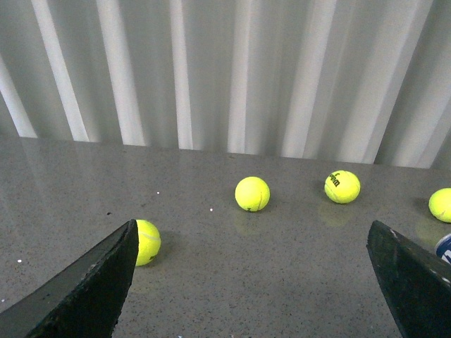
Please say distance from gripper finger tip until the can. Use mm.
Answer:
388mm in a straight line.
